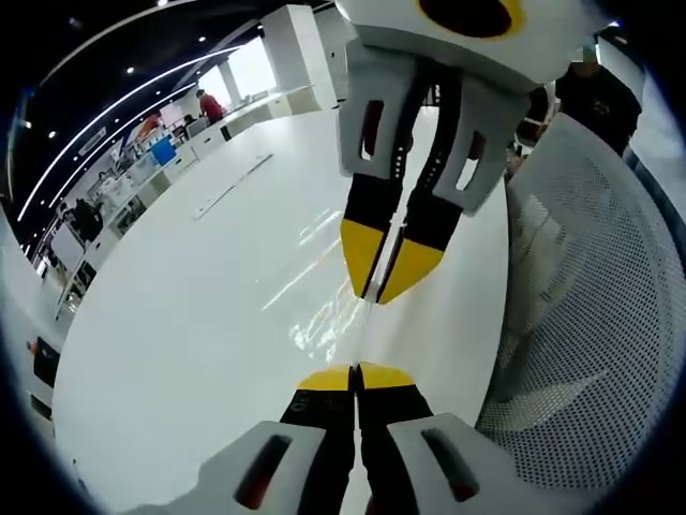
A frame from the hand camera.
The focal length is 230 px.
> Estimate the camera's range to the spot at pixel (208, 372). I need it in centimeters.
Its depth is about 19.7 centimeters.
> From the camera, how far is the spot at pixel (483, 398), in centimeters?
It's about 13.6 centimeters away.
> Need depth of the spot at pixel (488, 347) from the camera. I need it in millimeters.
Looks like 164 millimeters.
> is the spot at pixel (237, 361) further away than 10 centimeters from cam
yes
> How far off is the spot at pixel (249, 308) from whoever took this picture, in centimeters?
24.6 centimeters from the camera.
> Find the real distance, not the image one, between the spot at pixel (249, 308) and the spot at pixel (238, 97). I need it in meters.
Around 6.332 meters, point to point.
